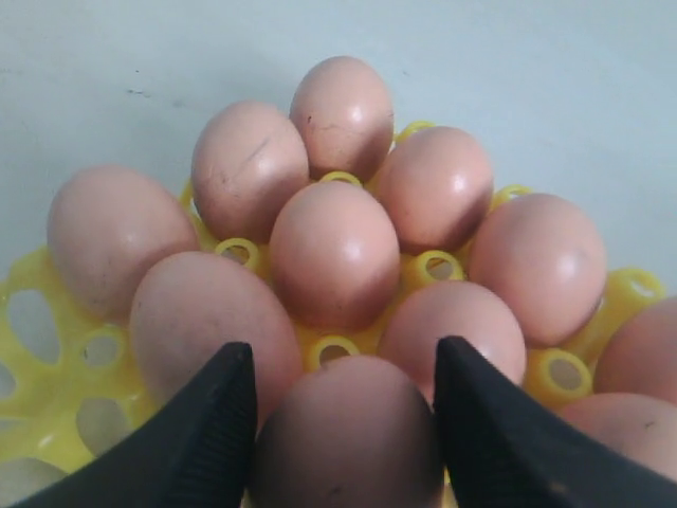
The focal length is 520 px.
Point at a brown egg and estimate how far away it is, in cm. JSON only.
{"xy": [113, 222], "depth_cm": 15.1}
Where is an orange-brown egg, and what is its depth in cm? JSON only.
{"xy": [334, 256], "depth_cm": 15.1}
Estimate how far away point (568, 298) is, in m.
0.154
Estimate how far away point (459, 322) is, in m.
0.136
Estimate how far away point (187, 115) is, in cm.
27.7
